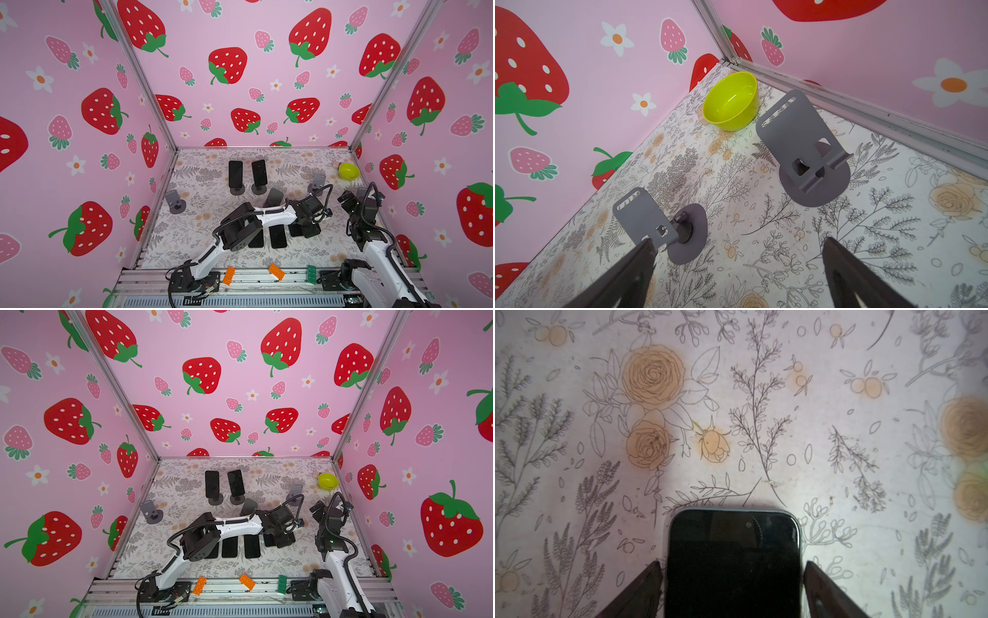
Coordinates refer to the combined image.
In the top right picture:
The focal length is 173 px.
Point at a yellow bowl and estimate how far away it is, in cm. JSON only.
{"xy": [731, 101], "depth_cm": 35.8}
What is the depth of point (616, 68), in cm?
42.0
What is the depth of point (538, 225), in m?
0.491
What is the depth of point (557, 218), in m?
0.509
